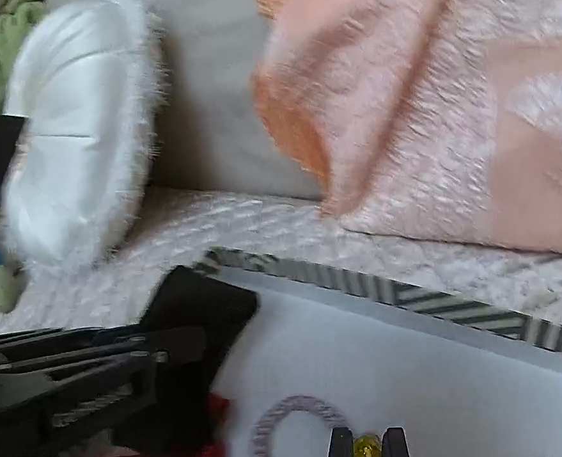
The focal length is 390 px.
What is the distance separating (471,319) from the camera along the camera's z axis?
17.8cm

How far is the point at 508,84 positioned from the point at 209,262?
23.3cm

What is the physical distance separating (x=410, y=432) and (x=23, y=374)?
0.167m

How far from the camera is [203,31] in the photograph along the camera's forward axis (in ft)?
1.255

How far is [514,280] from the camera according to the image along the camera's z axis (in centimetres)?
22.5

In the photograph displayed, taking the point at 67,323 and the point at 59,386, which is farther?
the point at 67,323

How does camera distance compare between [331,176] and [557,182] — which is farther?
[331,176]

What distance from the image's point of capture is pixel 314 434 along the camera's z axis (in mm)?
181

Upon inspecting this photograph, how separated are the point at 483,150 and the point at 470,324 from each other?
0.110m

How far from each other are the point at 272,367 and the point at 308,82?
0.658ft

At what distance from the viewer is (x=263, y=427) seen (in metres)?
0.194

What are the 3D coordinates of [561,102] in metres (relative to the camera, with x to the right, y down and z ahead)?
(0.144, -0.082, 0.171)

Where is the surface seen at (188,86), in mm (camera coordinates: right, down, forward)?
(-110, -169, 432)

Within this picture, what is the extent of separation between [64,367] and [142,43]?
37.2 cm

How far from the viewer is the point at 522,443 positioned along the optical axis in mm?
136

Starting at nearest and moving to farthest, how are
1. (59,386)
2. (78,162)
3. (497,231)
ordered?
(59,386), (497,231), (78,162)

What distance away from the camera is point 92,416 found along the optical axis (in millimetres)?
96

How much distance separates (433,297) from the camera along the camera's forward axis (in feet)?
0.614

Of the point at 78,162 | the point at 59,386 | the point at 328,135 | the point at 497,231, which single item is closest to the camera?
the point at 59,386

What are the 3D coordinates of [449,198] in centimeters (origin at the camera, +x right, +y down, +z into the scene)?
(10.8, -2.3, 24.2)

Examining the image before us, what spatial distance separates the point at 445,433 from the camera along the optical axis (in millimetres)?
155

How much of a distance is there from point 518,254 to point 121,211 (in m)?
0.362

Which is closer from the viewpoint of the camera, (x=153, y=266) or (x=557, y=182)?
(x=557, y=182)
